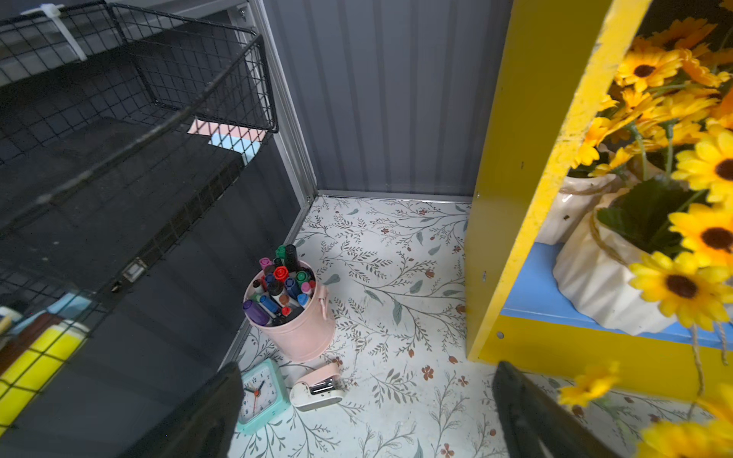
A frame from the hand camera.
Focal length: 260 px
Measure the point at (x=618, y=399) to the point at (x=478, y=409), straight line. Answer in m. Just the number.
0.161
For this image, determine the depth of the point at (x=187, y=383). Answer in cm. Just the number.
37.4
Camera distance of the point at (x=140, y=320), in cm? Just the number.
31.4
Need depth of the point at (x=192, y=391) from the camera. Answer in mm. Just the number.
380
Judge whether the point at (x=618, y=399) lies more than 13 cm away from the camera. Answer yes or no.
yes
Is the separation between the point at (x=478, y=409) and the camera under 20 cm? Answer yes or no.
no
